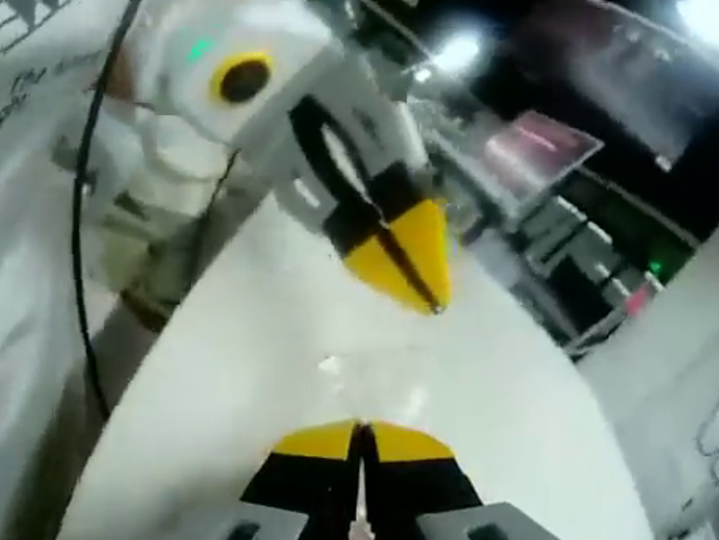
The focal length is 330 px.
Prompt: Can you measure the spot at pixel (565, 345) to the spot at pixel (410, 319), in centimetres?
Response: about 300.1 cm

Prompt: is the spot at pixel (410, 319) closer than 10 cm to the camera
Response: no

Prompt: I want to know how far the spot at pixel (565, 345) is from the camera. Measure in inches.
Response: about 101.0 in

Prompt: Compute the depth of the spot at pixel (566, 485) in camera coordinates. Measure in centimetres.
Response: about 27.1 cm

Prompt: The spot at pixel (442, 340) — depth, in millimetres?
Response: about 292 mm

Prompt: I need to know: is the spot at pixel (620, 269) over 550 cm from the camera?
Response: no

